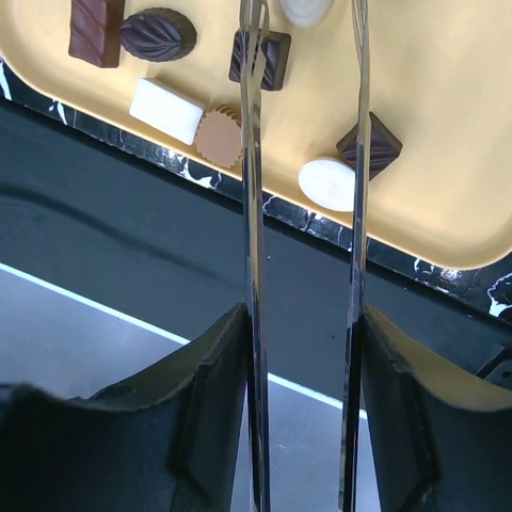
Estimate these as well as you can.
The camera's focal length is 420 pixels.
Operator: If tape were laid horizontally from the left edge of the picture, which would it reach only using more tape, the dark square chocolate near column 385, row 146 or the dark ridged chocolate near column 158, row 34?
Robot: the dark square chocolate
Operator: True or false: from the camera, it is false that the dark ridged chocolate near column 158, row 34 is right of the dark square chocolate near column 385, row 146?
Robot: true
